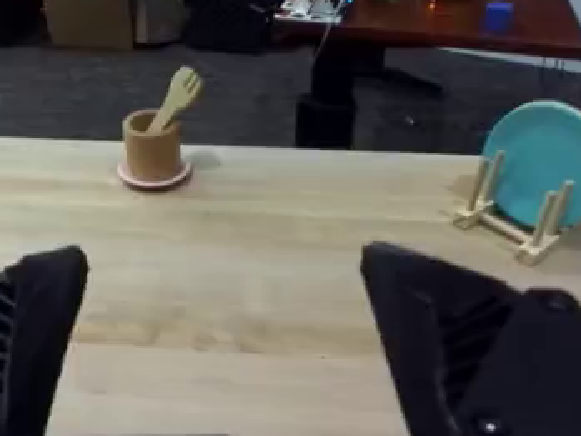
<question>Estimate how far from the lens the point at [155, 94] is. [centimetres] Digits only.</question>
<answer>286.0</answer>
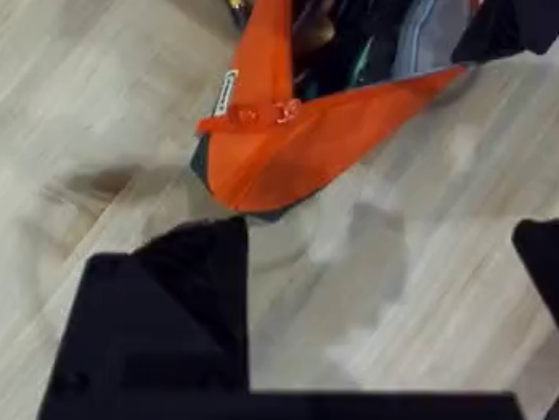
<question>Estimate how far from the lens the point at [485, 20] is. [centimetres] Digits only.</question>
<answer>32.2</answer>
